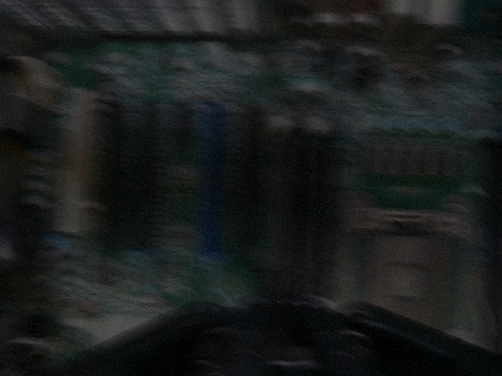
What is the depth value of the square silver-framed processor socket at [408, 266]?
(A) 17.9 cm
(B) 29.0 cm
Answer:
(A) 17.9 cm
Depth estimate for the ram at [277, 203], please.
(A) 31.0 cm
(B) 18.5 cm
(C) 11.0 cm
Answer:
(B) 18.5 cm
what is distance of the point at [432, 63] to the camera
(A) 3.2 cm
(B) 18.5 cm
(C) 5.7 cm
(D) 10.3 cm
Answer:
(B) 18.5 cm
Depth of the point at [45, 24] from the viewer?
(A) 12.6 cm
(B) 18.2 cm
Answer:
(B) 18.2 cm
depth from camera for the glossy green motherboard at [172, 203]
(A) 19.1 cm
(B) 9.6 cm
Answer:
(A) 19.1 cm
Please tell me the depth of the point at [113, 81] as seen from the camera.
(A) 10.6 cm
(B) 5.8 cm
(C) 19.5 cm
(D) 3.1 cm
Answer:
(C) 19.5 cm
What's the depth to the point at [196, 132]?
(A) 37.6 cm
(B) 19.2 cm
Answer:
(B) 19.2 cm
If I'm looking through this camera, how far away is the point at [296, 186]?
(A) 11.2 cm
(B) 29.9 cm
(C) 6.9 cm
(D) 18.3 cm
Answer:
(D) 18.3 cm
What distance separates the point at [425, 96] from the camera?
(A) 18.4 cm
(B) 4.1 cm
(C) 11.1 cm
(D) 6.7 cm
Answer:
(A) 18.4 cm
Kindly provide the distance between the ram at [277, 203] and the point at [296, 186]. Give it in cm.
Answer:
1.5 cm
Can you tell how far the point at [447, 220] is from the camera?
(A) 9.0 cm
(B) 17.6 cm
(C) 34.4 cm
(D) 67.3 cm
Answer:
(B) 17.6 cm
